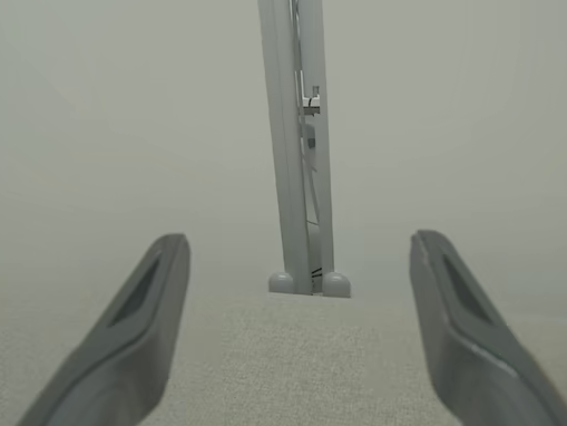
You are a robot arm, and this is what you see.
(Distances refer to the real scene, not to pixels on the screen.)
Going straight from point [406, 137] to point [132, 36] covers 37.5 centimeters.
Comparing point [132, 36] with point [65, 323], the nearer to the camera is point [65, 323].
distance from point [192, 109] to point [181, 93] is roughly 2.6 centimeters
